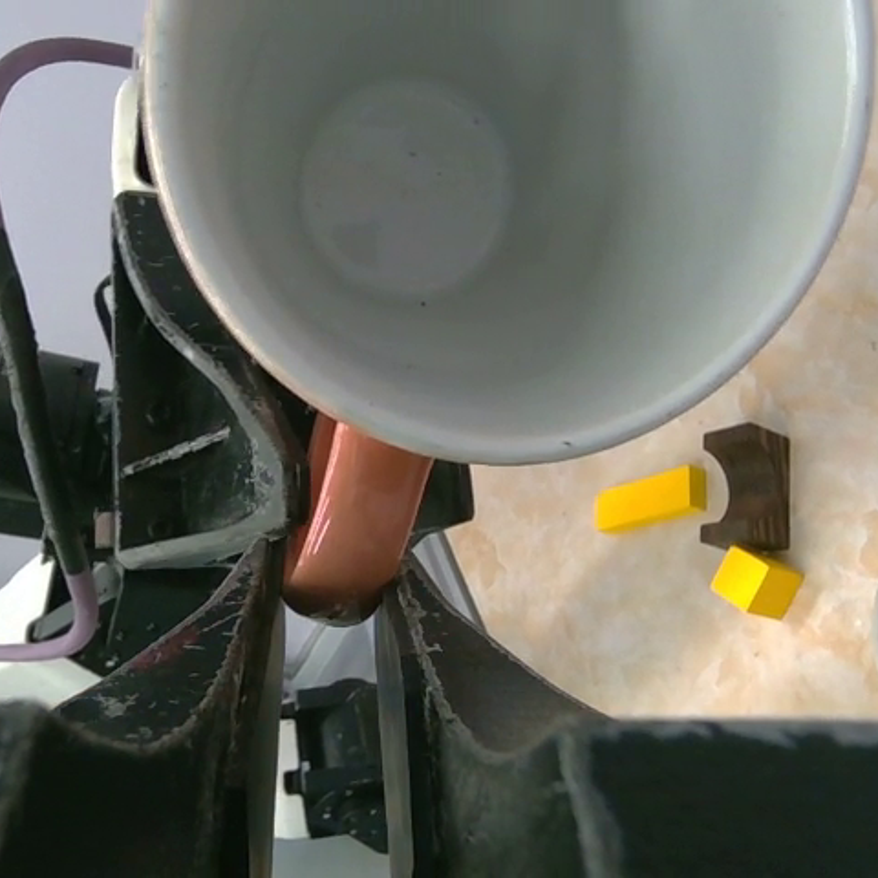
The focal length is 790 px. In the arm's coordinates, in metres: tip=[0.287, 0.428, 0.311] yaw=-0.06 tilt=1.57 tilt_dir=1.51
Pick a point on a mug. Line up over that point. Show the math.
Mug: pixel (503, 196)
Going straight down, the gripper lands at: (336, 553)
Error right in the image ~ 0.065 m
Error up in the image ~ 0.026 m
Image right, in the arm's axes = (cos(yaw), sin(yaw)) = (cos(-0.06), sin(-0.06)) = (0.998, -0.060)
Image up, in the arm's axes = (-sin(yaw), cos(yaw)) = (0.060, 0.998)
Move = error right * image right + error up * image up = 0.065 * (0.998, -0.060) + 0.026 * (0.060, 0.998) = (0.066, 0.022) m
New position = tip + move = (0.287, 0.428) + (0.066, 0.022) = (0.353, 0.450) m
Distance to move = sqrt(0.066**2 + 0.022**2) = 0.070 m
Lined up already (within 0.02 m)? 0.070 >= 0.02, so no
